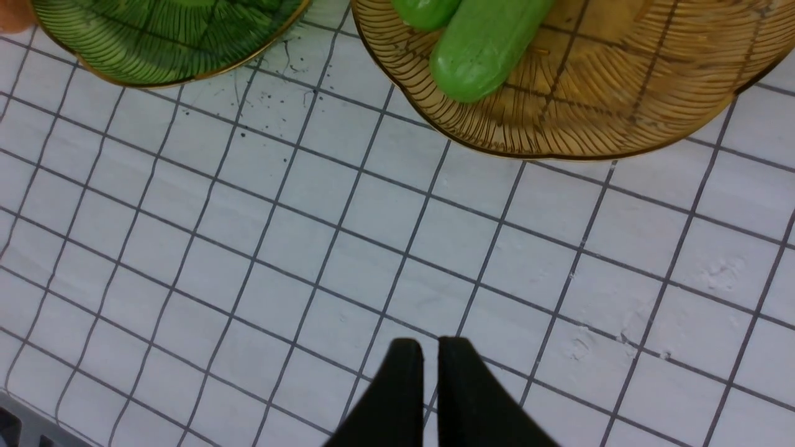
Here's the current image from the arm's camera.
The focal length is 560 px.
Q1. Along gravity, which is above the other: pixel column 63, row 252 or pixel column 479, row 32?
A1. Pixel column 479, row 32 is higher.

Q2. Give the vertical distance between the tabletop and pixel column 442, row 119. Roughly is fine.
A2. Its height is 2 centimeters.

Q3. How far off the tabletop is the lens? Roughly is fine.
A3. It's 35 centimeters up.

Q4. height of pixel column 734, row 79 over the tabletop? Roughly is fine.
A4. Its height is 3 centimeters.

